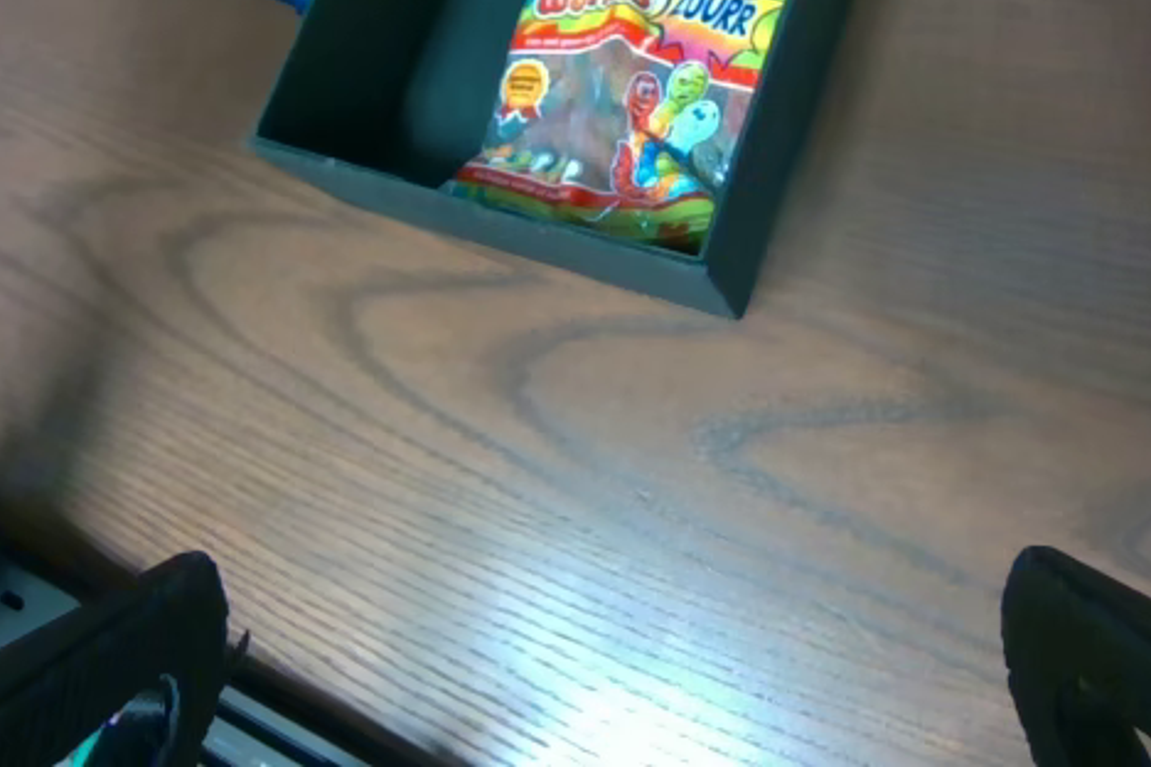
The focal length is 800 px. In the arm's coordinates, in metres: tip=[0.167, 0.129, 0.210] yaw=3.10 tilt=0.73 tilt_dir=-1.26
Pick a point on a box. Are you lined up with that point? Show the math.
Box: pixel (382, 99)
Where the gripper would land, going straight down: (779, 550)
Offset right in the image ≈ -0.175 m
Offset up in the image ≈ 0.206 m
Image right, in the arm's axes = (cos(yaw), sin(yaw)) = (cos(3.10), sin(3.10)) = (-0.999, 0.042)
Image up, in the arm's axes = (-sin(yaw), cos(yaw)) = (-0.042, -0.999)
Move = offset right · image right + offset up · image up = -0.175 · (-0.999, 0.042) + 0.206 · (-0.042, -0.999) = (0.166, -0.213) m
Target = tip + move = (0.167, 0.129) + (0.166, -0.213) = (0.333, -0.084) m
Length of the move = √(0.166² + (-0.213)²) = 0.270 m
Lined up (within 0.02 m)? 0.270 ≥ 0.02, so no
